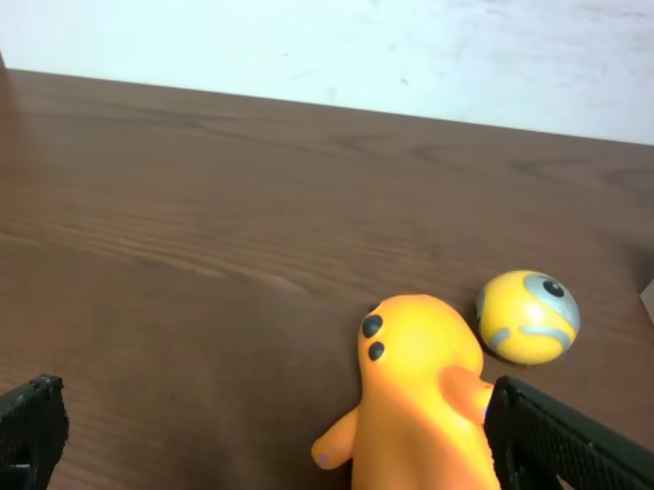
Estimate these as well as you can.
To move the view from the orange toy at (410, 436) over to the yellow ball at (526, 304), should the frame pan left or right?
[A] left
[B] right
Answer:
B
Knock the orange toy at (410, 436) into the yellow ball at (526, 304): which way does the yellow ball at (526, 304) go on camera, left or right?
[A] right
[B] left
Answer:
A
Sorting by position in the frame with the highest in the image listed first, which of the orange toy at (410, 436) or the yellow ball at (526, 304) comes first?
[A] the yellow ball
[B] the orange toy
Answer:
A
